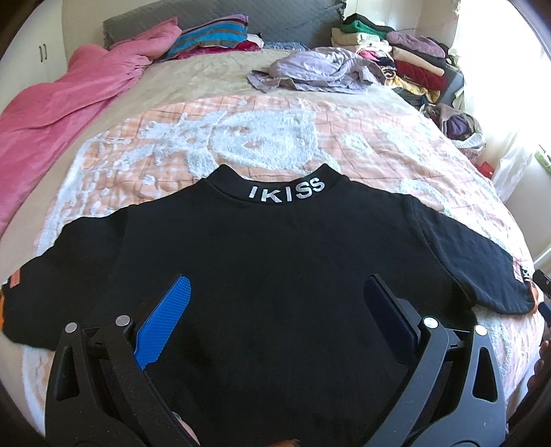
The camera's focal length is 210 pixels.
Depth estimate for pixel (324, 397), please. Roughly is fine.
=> roughly 4 in
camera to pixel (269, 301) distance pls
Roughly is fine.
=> roughly 6 in
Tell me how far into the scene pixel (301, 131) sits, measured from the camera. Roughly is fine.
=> roughly 14 in
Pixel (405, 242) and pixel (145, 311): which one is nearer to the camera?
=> pixel (145, 311)
